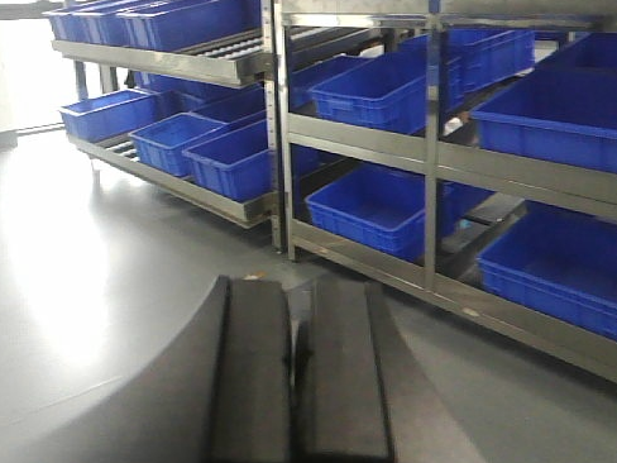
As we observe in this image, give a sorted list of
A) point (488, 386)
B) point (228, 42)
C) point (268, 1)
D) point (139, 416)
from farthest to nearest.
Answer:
point (228, 42) > point (268, 1) > point (488, 386) > point (139, 416)

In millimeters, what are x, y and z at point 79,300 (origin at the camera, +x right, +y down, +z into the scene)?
(-767, 230, 2086)

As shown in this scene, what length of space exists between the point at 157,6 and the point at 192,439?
291.1cm

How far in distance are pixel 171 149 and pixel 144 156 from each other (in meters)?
0.28

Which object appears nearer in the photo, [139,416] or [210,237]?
[139,416]

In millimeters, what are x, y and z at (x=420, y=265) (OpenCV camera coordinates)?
(327, 97, 1873)

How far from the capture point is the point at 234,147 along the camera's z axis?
256.5 cm

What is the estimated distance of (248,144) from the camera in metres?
2.60

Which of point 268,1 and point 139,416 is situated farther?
point 268,1

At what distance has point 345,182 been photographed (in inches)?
86.96

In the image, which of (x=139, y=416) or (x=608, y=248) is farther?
(x=608, y=248)

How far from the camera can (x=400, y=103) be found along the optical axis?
182.0 cm

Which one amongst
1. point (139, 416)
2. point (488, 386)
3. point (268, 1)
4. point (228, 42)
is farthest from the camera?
point (228, 42)

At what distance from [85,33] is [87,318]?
160.4 centimetres

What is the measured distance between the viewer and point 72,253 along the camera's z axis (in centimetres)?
244.7

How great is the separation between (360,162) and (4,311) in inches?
53.29

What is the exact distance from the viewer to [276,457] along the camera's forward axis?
0.07 metres

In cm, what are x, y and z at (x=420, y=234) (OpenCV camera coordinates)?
(33.6, 0.8, 191.7)

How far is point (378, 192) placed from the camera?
2250 millimetres

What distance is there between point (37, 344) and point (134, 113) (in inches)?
70.14

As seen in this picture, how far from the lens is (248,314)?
10.2 centimetres

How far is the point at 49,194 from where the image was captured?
3.13 metres

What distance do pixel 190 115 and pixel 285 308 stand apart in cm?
285.9
